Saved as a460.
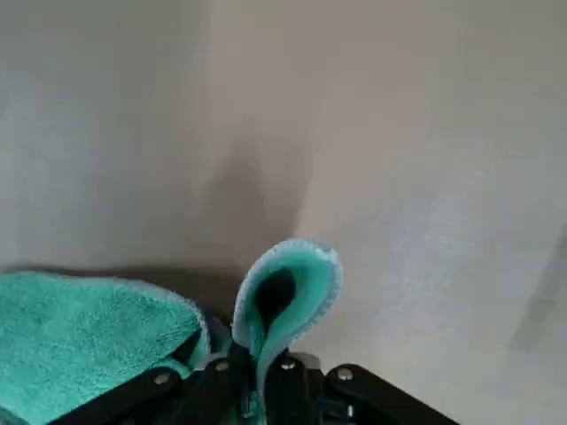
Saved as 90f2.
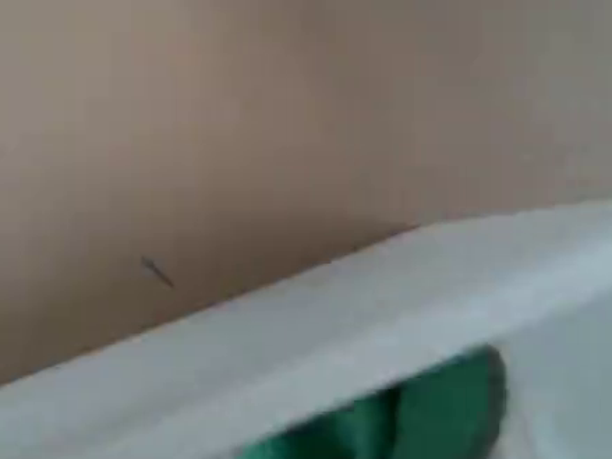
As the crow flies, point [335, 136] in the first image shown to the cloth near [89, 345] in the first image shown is 6 in.
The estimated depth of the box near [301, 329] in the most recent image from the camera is 4 in.
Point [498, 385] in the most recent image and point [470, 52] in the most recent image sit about 3 in from each other.
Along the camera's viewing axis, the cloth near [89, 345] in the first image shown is 6 in out.
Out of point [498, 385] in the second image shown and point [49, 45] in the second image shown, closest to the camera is point [498, 385] in the second image shown.
